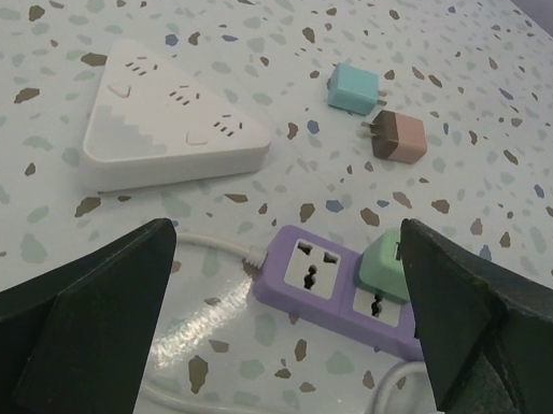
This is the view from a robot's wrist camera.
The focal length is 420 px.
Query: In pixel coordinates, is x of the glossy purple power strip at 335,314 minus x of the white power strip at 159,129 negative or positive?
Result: Positive.
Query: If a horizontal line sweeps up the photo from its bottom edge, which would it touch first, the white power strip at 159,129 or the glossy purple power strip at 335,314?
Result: The glossy purple power strip.
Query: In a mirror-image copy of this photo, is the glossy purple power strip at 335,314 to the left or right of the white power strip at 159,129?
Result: Left.
